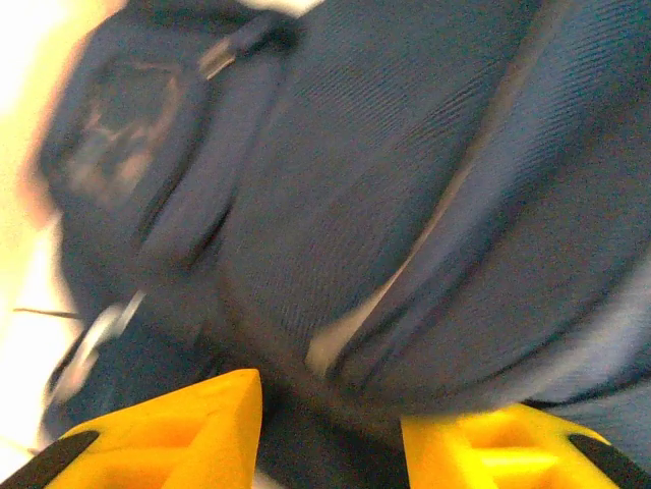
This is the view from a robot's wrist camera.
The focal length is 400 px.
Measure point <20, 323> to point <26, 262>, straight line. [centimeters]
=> 5.9 centimeters.
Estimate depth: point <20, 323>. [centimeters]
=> 34.9 centimeters.
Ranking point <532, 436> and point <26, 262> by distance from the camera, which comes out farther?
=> Point <26, 262>.
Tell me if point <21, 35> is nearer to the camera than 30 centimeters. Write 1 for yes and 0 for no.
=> 0
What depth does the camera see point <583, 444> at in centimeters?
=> 6.1 centimeters.
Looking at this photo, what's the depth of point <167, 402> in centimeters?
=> 7.5 centimeters.
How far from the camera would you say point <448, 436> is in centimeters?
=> 6.4 centimeters.
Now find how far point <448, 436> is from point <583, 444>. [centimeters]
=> 2.0 centimeters.
